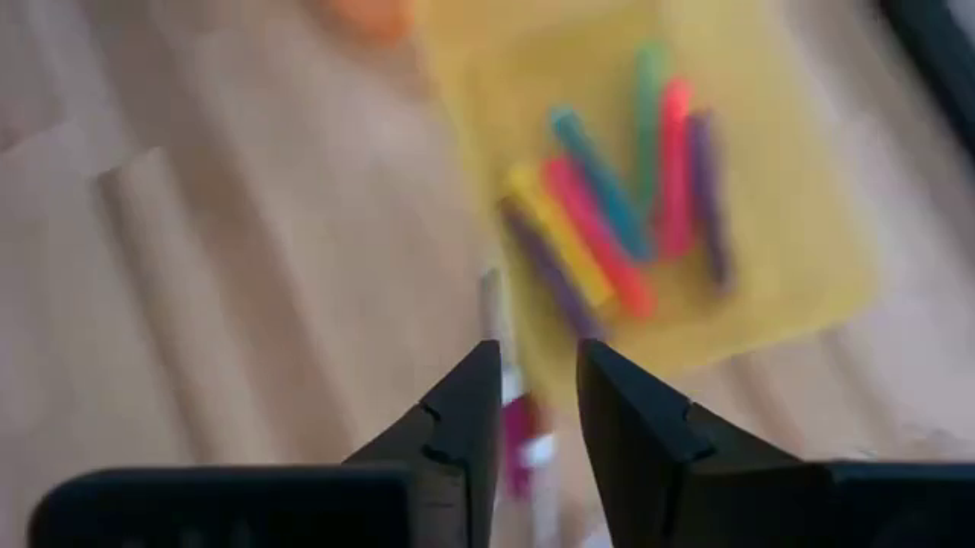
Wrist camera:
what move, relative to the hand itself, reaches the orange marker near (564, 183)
right: 22 mm, then up: 13 mm, then forward: 144 mm
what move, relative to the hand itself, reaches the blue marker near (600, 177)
right: 39 mm, then up: 16 mm, then forward: 142 mm
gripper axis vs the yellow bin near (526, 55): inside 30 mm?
no
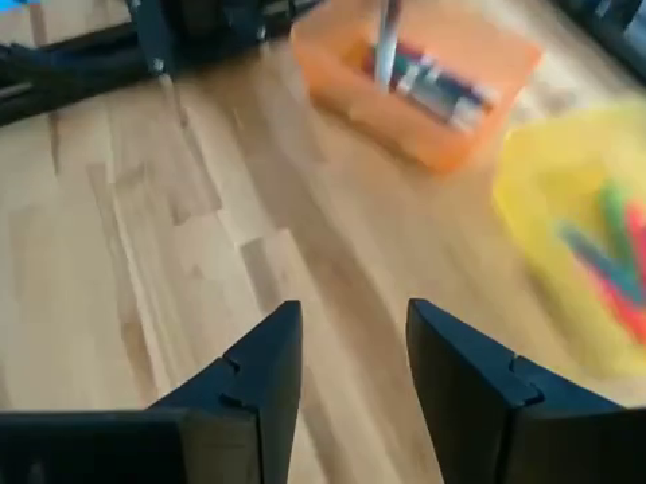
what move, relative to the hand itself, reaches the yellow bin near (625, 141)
right: 238 mm, then up: 9 mm, then forward: 262 mm
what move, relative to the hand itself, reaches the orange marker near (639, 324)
right: 218 mm, then down: 107 mm, then forward: 172 mm
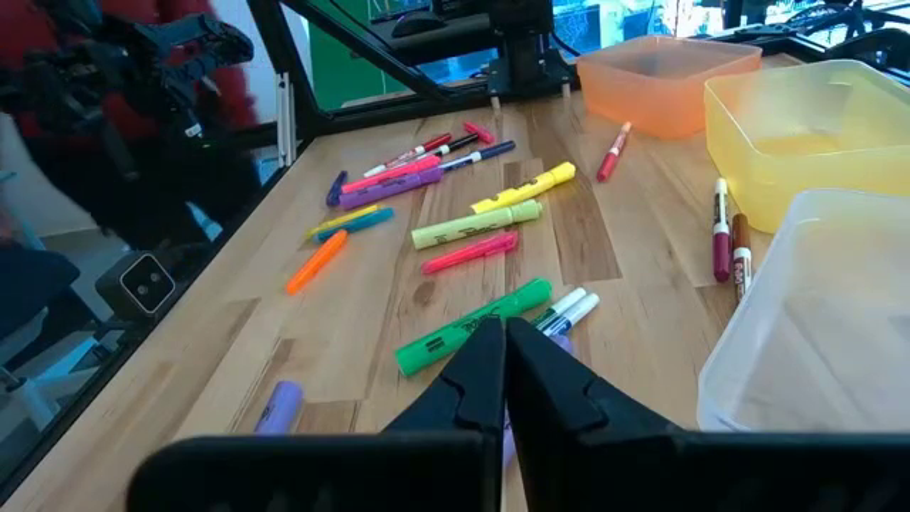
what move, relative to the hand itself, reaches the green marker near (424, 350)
left: 37 mm, then down: 106 mm, then forward: 162 mm
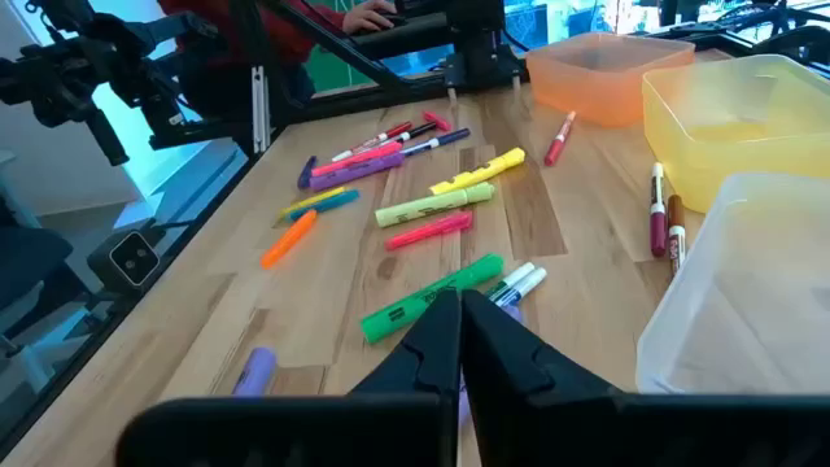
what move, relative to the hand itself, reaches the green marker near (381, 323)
left: 40 mm, then down: 108 mm, then forward: 161 mm
